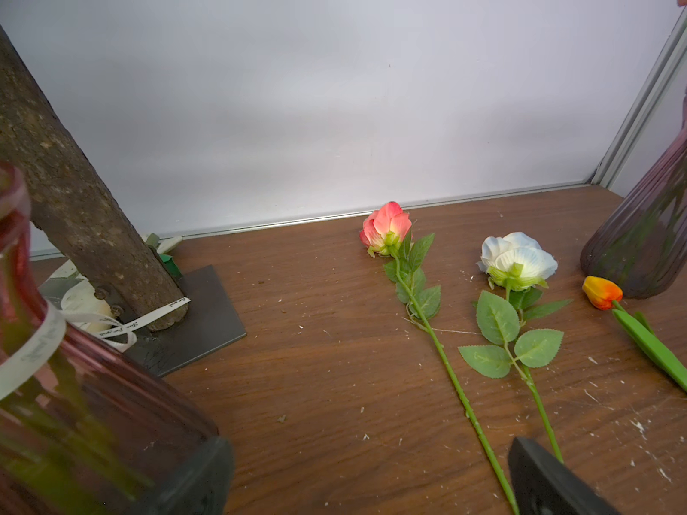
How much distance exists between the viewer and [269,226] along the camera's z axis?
503 mm

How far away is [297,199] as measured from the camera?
0.526 m

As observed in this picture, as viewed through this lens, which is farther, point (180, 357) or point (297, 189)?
point (297, 189)

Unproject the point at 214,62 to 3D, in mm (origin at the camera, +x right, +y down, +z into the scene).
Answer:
(-164, -234, 408)

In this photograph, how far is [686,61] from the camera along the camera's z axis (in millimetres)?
502

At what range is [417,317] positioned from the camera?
33.4cm

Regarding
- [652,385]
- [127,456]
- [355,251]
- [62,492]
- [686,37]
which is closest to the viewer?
[62,492]

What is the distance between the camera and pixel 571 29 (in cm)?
47.0

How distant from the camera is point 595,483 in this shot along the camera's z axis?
0.202 m

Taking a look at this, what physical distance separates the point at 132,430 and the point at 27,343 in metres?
0.068

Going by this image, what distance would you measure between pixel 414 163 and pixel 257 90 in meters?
0.278

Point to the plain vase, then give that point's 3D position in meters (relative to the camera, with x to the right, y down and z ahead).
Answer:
(668, 201), at (0.367, -0.060, 0.299)

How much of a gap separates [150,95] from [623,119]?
0.860m

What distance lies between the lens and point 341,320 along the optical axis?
13.41 inches

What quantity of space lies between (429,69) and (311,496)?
533 mm

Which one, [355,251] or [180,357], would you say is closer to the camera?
[180,357]

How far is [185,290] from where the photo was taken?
37.8 cm

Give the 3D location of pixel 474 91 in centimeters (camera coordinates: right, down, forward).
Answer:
(22.5, -26.1, 49.2)
